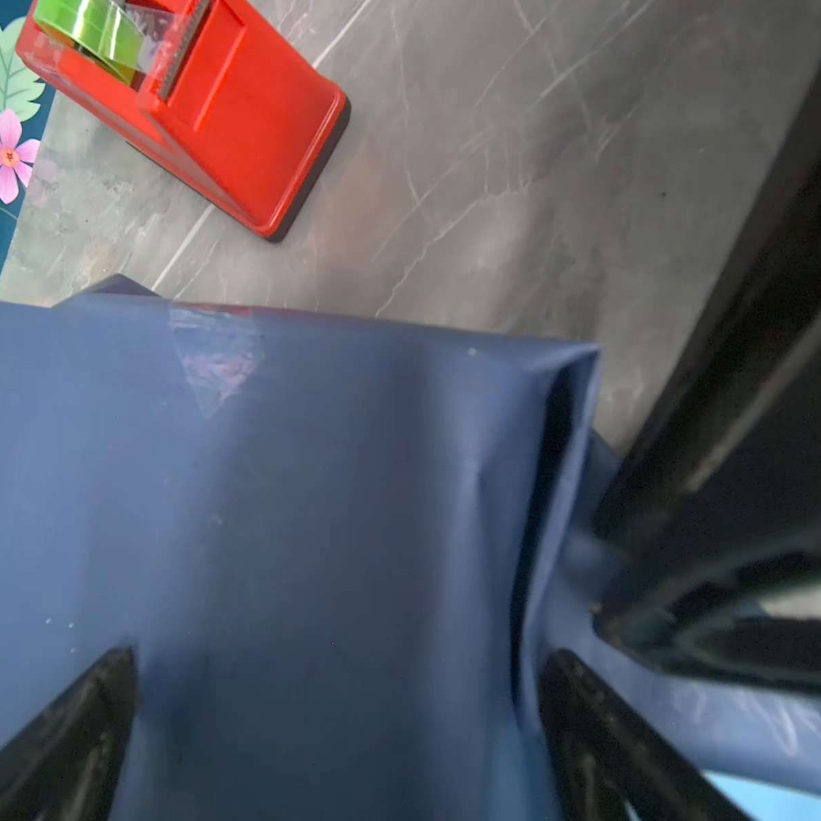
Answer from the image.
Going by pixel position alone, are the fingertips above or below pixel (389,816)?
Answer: Above
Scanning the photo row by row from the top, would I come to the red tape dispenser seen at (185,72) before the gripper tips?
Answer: Yes
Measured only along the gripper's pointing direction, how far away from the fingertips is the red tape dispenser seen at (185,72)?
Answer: ~11.4 cm
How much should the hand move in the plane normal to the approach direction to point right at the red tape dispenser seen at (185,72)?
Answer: Left 4.7 cm, up 11.3 cm
